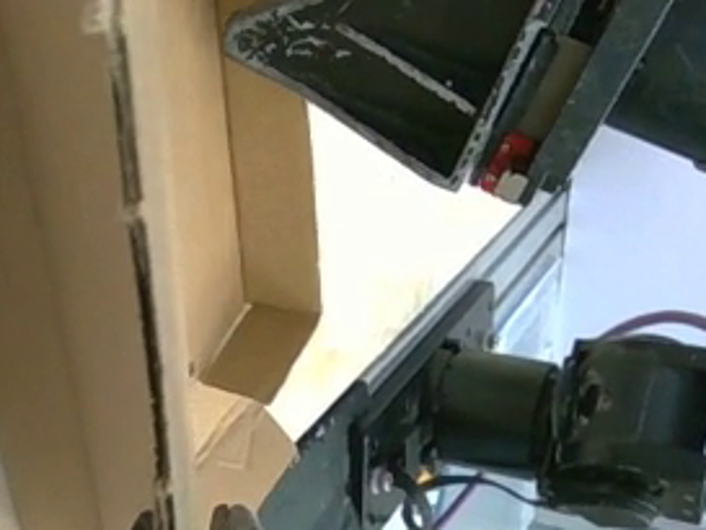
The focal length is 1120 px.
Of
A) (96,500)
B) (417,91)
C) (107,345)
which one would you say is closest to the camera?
(107,345)

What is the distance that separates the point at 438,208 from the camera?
1.939ft

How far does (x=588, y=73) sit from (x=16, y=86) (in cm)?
13.7

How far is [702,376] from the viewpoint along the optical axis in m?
0.532

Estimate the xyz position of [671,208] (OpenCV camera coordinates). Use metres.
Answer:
(0.225, -0.038, 0.854)

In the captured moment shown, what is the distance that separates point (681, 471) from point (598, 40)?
0.944 ft

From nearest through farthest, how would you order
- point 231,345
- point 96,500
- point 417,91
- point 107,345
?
point 107,345 < point 96,500 < point 417,91 < point 231,345

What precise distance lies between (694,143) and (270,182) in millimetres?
123

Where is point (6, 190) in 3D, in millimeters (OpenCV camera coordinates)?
(-74, -16, 232)

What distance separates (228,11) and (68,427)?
0.131 metres

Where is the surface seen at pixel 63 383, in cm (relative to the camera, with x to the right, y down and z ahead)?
(-6.8, 2.8, 25.3)

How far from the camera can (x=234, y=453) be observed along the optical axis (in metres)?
0.342

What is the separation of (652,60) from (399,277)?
0.274 metres

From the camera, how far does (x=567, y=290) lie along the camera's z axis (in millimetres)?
905

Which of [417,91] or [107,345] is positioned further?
[417,91]

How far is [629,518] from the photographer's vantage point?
1.765 feet

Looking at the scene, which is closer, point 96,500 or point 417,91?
point 96,500

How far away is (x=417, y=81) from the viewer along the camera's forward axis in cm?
31.1

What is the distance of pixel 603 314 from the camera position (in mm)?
898

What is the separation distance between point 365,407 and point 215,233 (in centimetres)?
19.9

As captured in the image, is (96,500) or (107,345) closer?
(107,345)

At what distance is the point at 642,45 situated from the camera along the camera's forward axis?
0.903 feet

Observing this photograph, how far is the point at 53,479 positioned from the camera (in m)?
0.272
